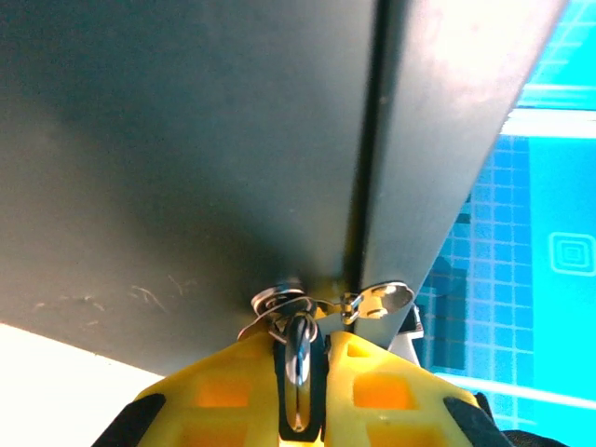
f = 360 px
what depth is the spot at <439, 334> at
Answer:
Along the camera's viewing axis, the spot at <439, 334> is 63.4cm out.
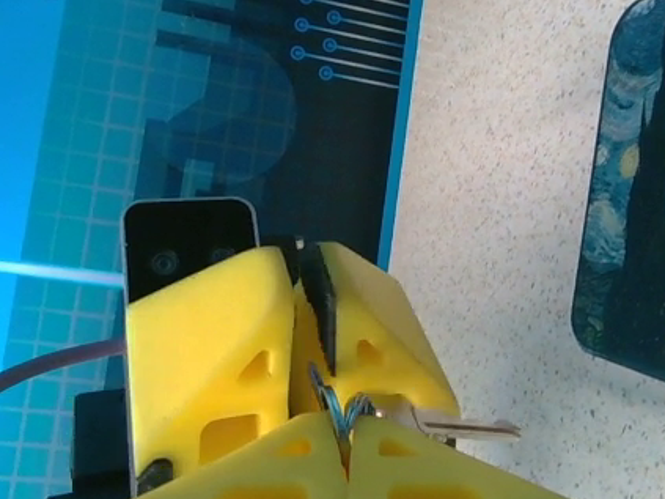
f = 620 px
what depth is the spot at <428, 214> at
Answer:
Along the camera's viewing axis, the spot at <428, 214> is 59.8cm out.
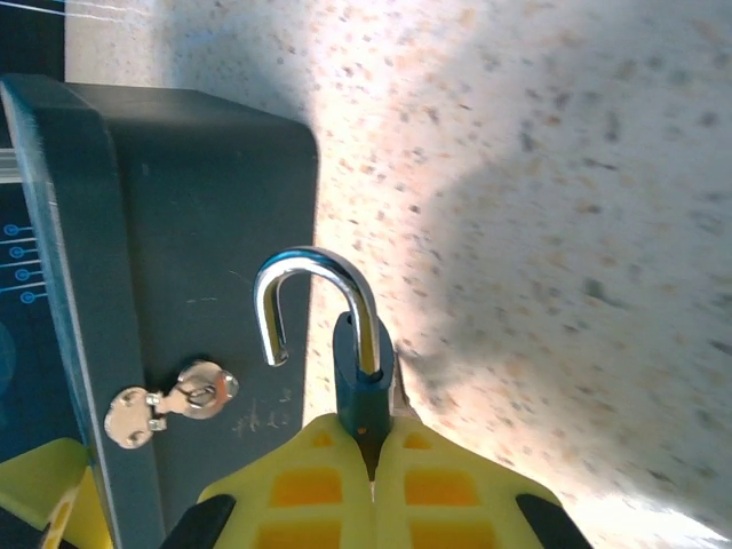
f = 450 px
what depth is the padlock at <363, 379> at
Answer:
Along the camera's viewing axis, the padlock at <363, 379> is 8.2cm out.
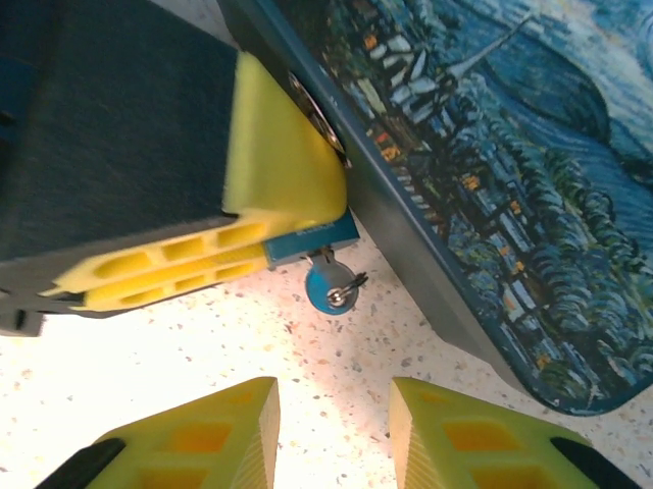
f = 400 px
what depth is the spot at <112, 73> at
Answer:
Along the camera's viewing axis, the spot at <112, 73> is 6.8cm out.
